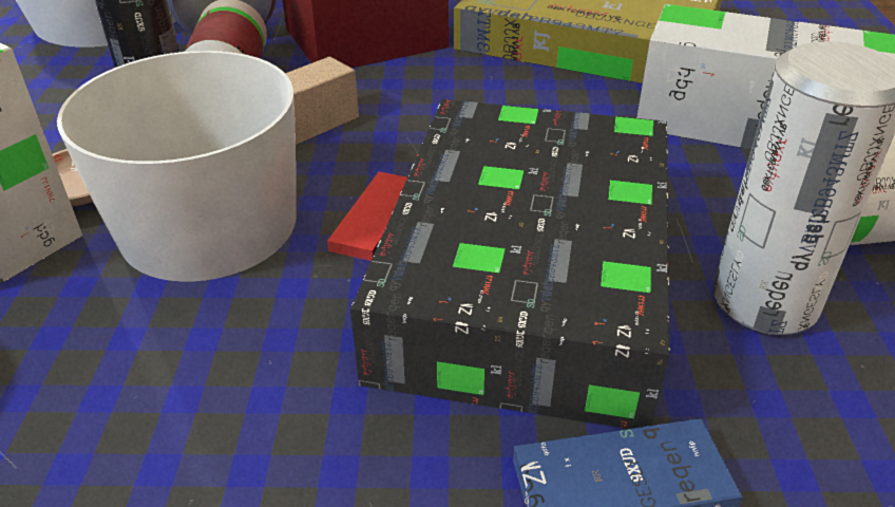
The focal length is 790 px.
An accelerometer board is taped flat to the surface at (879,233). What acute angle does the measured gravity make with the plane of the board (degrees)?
Approximately 22 deg
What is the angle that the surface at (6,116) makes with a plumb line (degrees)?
Approximately 0 deg
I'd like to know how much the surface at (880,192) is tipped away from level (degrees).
Approximately 67 deg
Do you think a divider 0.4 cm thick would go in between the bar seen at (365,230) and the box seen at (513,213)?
Yes
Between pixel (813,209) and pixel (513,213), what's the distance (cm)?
Approximately 13.3 cm
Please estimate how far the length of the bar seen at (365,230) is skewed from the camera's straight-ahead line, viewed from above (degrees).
Approximately 19 deg
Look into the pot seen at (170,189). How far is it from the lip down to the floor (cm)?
Approximately 7.5 cm
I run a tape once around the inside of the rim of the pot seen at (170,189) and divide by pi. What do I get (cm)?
Approximately 11.4 cm
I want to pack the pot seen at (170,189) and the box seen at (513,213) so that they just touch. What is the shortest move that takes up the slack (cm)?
Approximately 6.5 cm
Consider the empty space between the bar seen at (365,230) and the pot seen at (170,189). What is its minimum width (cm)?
Approximately 2.6 cm
